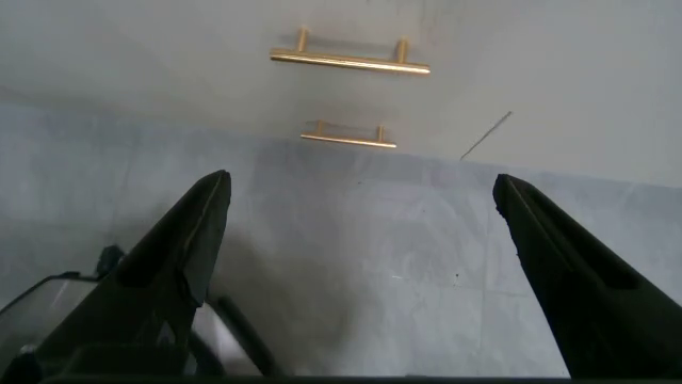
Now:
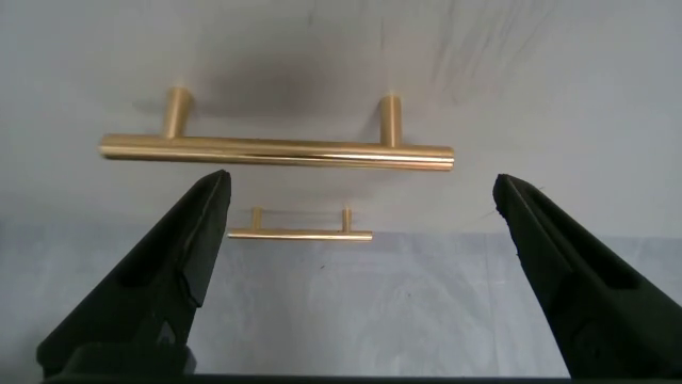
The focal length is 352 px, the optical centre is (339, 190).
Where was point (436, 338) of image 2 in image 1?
[440, 245]
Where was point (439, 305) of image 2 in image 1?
[446, 222]
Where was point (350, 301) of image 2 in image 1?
[378, 210]
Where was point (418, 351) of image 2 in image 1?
[425, 253]
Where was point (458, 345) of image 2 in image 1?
[457, 253]
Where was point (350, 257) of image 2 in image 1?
[381, 178]
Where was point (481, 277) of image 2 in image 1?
[482, 205]
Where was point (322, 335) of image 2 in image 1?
[355, 231]
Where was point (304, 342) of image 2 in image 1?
[341, 235]
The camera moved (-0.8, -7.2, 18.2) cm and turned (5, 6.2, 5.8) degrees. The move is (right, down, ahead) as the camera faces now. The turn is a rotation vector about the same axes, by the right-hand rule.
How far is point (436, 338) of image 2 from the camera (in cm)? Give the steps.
Same point in image 1: (440, 245)
Lens distortion: small
With the camera's turn undone = (440, 245) rotated by (-5, -6.2, -5.8) degrees = (408, 267)
Disparity in y = 267 - 338 = -71 px
Pixels from centre = 267 - 190 = 77 px
Depth = (focal length · move down - pixels from centre · move ahead) / disparity = (352 · (-7.2) - 77 · 18.2) / (-71) = (-2534.4 - 1401.4) / (-71) = -3935.8 / (-71) = 55.4 cm
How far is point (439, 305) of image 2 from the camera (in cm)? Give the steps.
Same point in image 1: (446, 222)
Lens distortion: small
With the camera's turn undone = (446, 222) rotated by (-5, -6.2, -5.8) degrees = (411, 243)
Disparity in y = 243 - 305 = -62 px
Pixels from centre = 243 - 190 = 53 px
Depth = (focal length · move down - pixels from centre · move ahead) / disparity = (352 · (-7.2) - 53 · 18.2) / (-62) = (-2534.4 - 964.6) / (-62) = -3499 / (-62) = 56.4 cm
